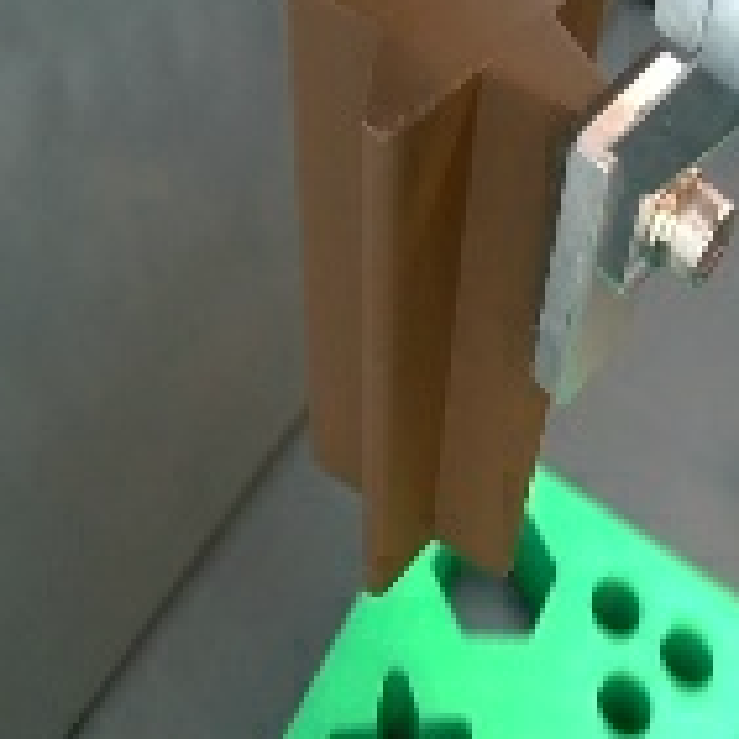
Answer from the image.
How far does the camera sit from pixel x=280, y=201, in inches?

approx. 17.2 inches

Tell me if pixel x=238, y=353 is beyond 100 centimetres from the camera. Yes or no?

no

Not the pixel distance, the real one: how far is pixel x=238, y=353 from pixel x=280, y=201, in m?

approx. 0.065 metres

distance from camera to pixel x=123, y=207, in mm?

approx. 390 millimetres

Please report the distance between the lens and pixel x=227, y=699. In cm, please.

approx. 38.1 centimetres

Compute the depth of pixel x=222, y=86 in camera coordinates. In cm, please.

approx. 42.0 centimetres

